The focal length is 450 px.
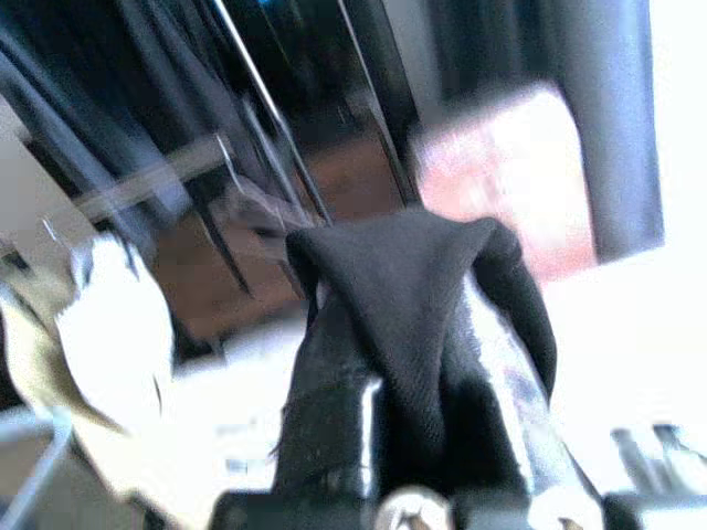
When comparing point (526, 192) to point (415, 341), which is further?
point (526, 192)

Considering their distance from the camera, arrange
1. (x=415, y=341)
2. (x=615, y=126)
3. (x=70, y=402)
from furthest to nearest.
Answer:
(x=615, y=126) → (x=70, y=402) → (x=415, y=341)

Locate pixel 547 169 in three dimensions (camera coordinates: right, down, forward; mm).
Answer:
(452, -209, 1019)

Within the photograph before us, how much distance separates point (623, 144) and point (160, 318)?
104.1 centimetres

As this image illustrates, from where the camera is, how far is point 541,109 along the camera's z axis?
3.124ft

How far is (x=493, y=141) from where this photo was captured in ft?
3.231

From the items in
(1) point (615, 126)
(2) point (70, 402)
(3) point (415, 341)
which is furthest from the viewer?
(1) point (615, 126)

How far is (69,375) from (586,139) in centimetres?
113.2

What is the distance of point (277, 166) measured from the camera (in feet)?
2.328

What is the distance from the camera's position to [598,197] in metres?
1.065

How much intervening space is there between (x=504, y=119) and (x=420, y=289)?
3.285 feet

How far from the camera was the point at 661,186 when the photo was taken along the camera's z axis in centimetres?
103.0

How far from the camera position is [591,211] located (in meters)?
1.087

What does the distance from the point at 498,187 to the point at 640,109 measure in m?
0.329

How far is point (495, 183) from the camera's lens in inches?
40.76

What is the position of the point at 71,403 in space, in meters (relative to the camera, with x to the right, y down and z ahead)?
(-0.443, 0.227, 0.695)

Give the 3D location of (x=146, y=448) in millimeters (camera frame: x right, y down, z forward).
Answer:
(-359, 330, 769)

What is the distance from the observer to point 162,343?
78.0cm

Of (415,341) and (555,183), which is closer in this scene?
(415,341)

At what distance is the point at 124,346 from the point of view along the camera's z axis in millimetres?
726

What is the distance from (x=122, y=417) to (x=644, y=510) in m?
0.836

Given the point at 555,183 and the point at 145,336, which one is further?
the point at 555,183

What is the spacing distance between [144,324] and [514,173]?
839 millimetres
